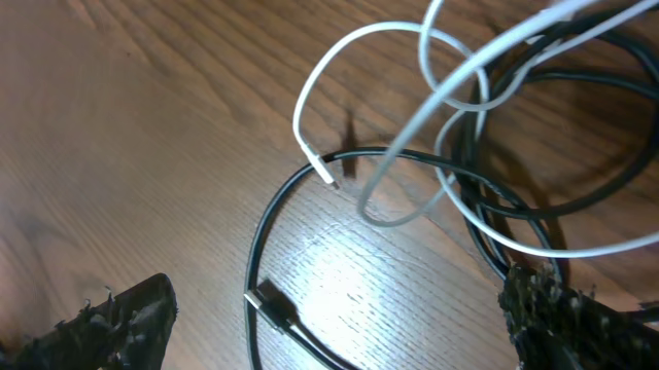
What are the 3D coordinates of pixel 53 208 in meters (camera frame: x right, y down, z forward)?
(-0.260, 0.024, 0.314)

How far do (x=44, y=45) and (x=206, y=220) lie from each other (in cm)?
23.9

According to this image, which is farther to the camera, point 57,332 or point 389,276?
point 389,276

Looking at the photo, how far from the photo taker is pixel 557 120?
148 mm

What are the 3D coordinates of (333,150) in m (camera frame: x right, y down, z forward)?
(0.004, -0.019, 0.193)

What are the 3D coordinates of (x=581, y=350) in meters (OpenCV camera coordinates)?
(0.052, 0.034, 0.068)

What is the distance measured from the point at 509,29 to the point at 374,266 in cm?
13.6

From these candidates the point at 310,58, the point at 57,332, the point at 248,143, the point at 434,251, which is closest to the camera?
the point at 57,332

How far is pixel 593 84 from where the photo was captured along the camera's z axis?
14.2 cm

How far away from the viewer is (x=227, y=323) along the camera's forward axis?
0.235 m

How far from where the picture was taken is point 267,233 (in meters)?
0.216

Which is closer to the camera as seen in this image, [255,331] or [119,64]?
[255,331]

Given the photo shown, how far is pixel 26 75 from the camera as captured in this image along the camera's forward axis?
0.318 meters

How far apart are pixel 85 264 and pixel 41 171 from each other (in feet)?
0.341

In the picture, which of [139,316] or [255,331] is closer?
[139,316]

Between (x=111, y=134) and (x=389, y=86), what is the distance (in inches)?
9.08

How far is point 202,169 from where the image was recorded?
234mm

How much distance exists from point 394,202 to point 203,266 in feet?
0.485

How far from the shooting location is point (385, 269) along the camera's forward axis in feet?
0.607

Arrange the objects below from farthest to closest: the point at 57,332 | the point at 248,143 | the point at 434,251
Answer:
the point at 248,143 > the point at 434,251 > the point at 57,332

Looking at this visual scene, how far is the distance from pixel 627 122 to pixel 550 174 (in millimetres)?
34

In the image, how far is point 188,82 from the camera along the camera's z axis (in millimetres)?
234

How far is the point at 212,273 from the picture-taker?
23.7 centimetres
